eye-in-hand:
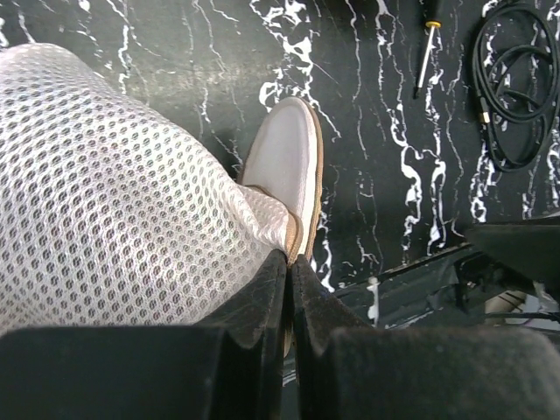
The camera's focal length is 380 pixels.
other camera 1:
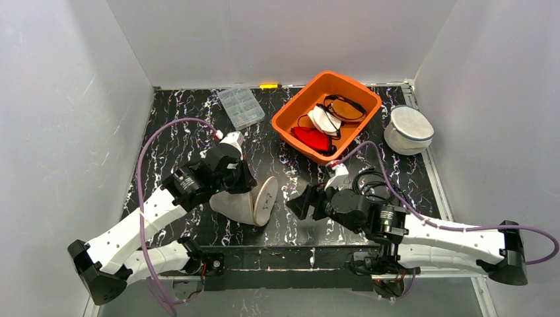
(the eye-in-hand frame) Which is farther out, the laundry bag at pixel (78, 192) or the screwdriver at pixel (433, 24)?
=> screwdriver
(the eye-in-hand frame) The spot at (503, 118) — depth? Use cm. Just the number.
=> 43.4
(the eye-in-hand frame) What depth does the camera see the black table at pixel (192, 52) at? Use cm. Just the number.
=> 30.5
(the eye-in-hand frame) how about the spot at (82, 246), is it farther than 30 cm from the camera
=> no
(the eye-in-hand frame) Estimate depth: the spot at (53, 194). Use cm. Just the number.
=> 13.9
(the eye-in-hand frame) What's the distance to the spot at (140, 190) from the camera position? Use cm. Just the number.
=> 15.0
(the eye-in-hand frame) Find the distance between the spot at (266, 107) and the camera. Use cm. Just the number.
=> 33.6
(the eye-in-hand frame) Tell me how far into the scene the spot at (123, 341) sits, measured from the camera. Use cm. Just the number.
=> 3.3
